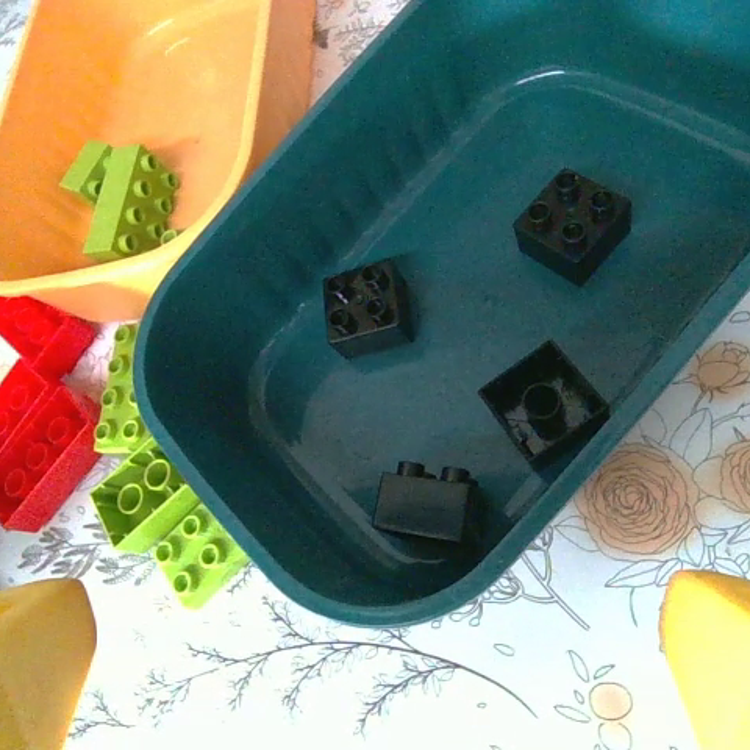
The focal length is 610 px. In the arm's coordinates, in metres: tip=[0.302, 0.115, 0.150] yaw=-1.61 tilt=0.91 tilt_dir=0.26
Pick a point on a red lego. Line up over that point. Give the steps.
Red lego: pixel (47, 336)
Spot straight below the gripper: (519, 625)
Error right in the picture ~ -0.218 m
Error up in the picture ~ 0.143 m
Picture right, in the arm's axes = (cos(yaw), sin(yaw)) = (cos(-1.61), sin(-1.61)) = (-0.039, -0.999)
Picture up, in the arm's axes = (-sin(yaw), cos(yaw)) = (0.999, -0.039)
Move = error right * picture right + error up * picture up = -0.218 * (-0.039, -0.999) + 0.143 * (0.999, -0.039) = (0.151, 0.212) m
Goal = tip + move = (0.302, 0.115) + (0.151, 0.212) = (0.453, 0.327) m
Length of the move = sqrt(0.151**2 + 0.212**2) = 0.260 m
Lined up before moving (within 0.02 m)? 0.260 >= 0.02, so no
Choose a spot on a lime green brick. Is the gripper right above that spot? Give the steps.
Lime green brick: pixel (86, 175)
Spot straight below the gripper: (519, 625)
Error right in the picture ~ -0.195 m
Error up in the picture ~ 0.228 m
Picture right, in the arm's axes = (cos(yaw), sin(yaw)) = (cos(-1.61), sin(-1.61)) = (-0.039, -0.999)
Picture up, in the arm's axes = (-sin(yaw), cos(yaw)) = (0.999, -0.039)
Move = error right * picture right + error up * picture up = -0.195 * (-0.039, -0.999) + 0.228 * (0.999, -0.039) = (0.235, 0.186) m
Goal = tip + move = (0.302, 0.115) + (0.235, 0.186) = (0.537, 0.301) m
Length of the move = sqrt(0.235**2 + 0.186**2) = 0.300 m
Lined up (within 0.02 m)? 0.300 >= 0.02, so no
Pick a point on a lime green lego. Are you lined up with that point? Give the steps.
Lime green lego: pixel (200, 558)
Spot straight below the gripper: (519, 625)
Error right in the picture ~ -0.121 m
Error up in the picture ~ 0.028 m
Picture right, in the arm's axes = (cos(yaw), sin(yaw)) = (cos(-1.61), sin(-1.61)) = (-0.039, -0.999)
Picture up, in the arm's axes = (-sin(yaw), cos(yaw)) = (0.999, -0.039)
Move = error right * picture right + error up * picture up = -0.121 * (-0.039, -0.999) + 0.028 * (0.999, -0.039) = (0.033, 0.120) m
Goal = tip + move = (0.302, 0.115) + (0.033, 0.120) = (0.335, 0.235) m
Length of the move = sqrt(0.033**2 + 0.120**2) = 0.124 m
Lined up (within 0.02 m)? 0.124 >= 0.02, so no
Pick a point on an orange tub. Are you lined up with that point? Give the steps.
Orange tub: pixel (200, 82)
Spot straight below the gripper: (519, 625)
Error right in the picture ~ -0.151 m
Error up in the picture ~ 0.308 m
Picture right, in the arm's axes = (cos(yaw), sin(yaw)) = (cos(-1.61), sin(-1.61)) = (-0.039, -0.999)
Picture up, in the arm's axes = (-sin(yaw), cos(yaw)) = (0.999, -0.039)
Move = error right * picture right + error up * picture up = -0.151 * (-0.039, -0.999) + 0.308 * (0.999, -0.039) = (0.314, 0.139) m
Goal = tip + move = (0.302, 0.115) + (0.314, 0.139) = (0.616, 0.254) m
Length of the move = sqrt(0.314**2 + 0.139**2) = 0.343 m
Lined up (within 0.02 m)? 0.343 >= 0.02, so no
